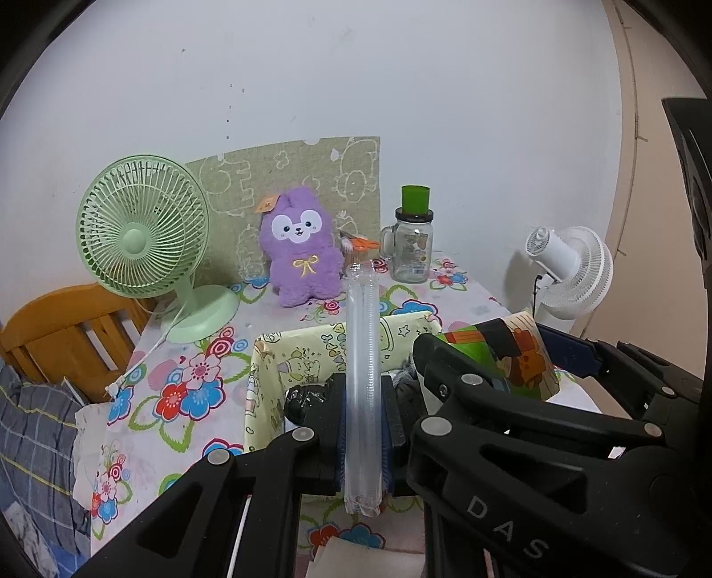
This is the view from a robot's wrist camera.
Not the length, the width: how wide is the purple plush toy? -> About 118 mm.
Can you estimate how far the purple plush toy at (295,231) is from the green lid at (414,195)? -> About 218 mm.
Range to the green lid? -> About 444 mm.
